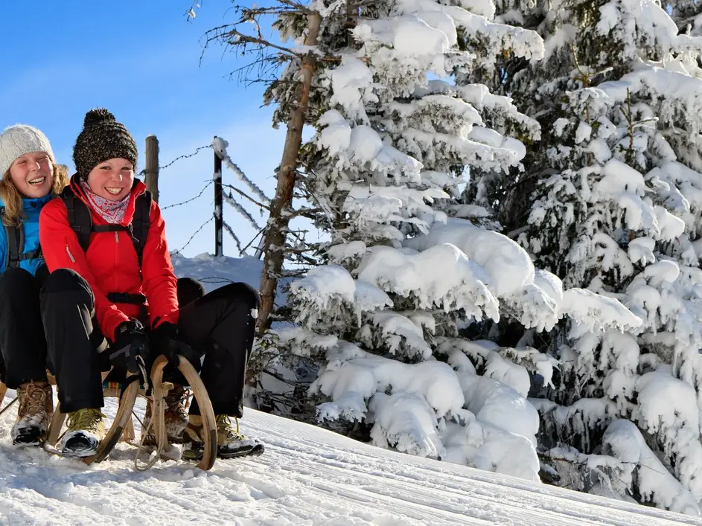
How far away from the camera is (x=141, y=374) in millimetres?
3581

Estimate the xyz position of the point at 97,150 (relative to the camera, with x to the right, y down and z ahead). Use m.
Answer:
(-0.94, -0.42, 3.86)

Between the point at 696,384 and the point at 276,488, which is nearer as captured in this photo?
the point at 276,488

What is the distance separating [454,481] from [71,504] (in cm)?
186

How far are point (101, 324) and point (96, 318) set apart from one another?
3 cm

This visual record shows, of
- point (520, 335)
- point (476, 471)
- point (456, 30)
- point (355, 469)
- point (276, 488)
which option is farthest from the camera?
point (520, 335)

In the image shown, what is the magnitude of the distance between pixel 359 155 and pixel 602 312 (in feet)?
7.22

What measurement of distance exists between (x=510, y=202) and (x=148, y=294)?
7.07 meters

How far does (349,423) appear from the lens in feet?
22.7

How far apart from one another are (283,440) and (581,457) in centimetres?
408

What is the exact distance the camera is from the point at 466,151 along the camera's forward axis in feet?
26.0

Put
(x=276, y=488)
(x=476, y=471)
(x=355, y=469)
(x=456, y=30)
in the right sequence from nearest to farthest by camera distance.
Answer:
(x=276, y=488), (x=355, y=469), (x=476, y=471), (x=456, y=30)

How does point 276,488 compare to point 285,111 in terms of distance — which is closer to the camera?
point 276,488

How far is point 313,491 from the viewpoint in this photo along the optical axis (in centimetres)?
356

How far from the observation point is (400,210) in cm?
737

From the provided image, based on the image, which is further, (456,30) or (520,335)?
(520,335)

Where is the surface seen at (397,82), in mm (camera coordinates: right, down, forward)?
(364, -1410, 7860)

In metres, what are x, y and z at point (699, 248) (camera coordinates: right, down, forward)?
(3.37, -0.14, 9.49)

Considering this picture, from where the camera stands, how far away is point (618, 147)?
944 cm

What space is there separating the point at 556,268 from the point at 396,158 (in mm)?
2819

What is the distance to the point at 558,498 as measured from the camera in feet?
14.4

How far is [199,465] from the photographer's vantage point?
3.68 m

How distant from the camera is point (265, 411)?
7927mm
